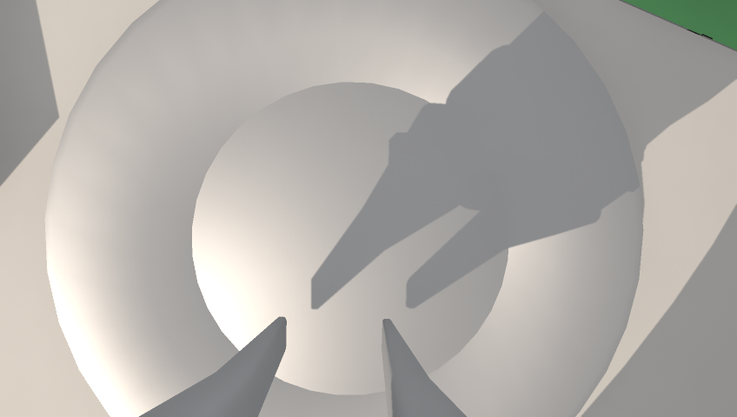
* **true distance the spot at pixel (212, 234) to the plate @ (346, 205):** 6 cm
* **viewer distance to the plate @ (346, 205):** 18 cm
* **the spot at pixel (628, 36) to the spot at pixel (455, 245) straight line:** 12 cm
* **deeper object, the spot at pixel (134, 196) vs the spot at pixel (709, 275):** the spot at pixel (709, 275)
* **range to the spot at pixel (617, 34):** 19 cm
* **depth to the spot at pixel (226, 31):** 17 cm
* **sensor-to-spot at pixel (628, 36) distance:** 19 cm
